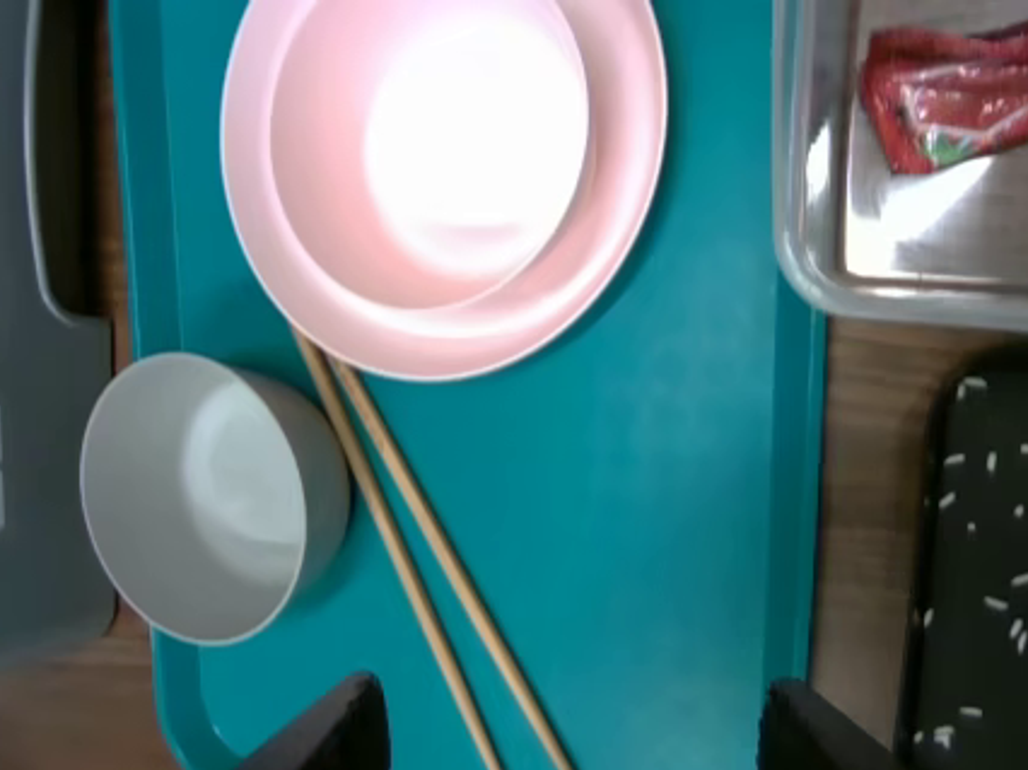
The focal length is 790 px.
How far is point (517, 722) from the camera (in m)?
0.330
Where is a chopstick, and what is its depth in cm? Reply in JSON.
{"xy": [353, 450], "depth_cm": 33.5}
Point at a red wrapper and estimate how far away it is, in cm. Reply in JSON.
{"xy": [966, 95], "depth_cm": 23.5}
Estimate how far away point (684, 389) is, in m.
0.289
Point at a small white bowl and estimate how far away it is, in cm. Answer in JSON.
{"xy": [215, 483], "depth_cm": 36.8}
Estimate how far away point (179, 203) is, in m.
0.358
